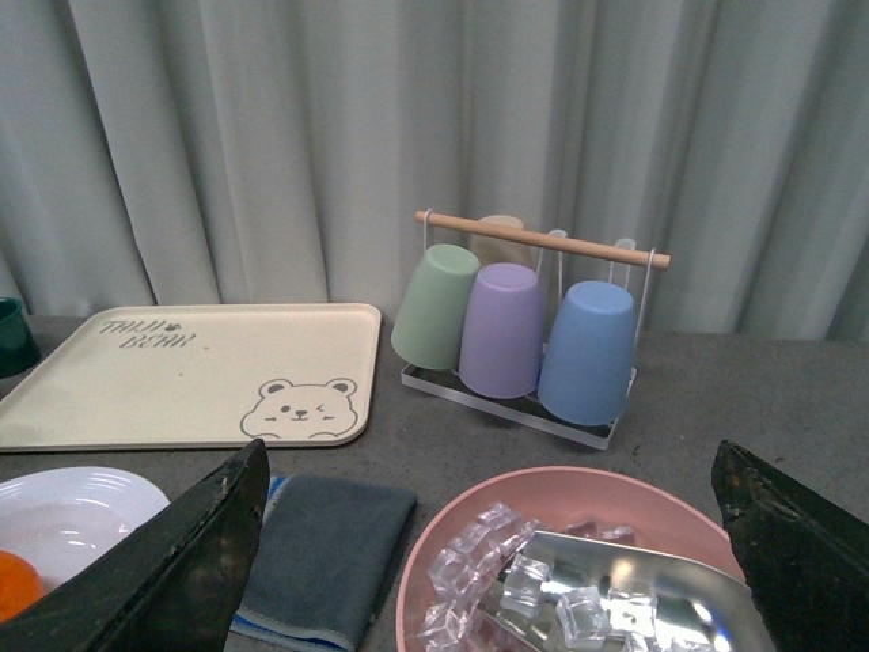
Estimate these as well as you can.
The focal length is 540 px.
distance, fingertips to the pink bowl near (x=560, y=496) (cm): 28.1
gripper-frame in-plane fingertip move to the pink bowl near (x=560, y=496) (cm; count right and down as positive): [7.4, 20.3]
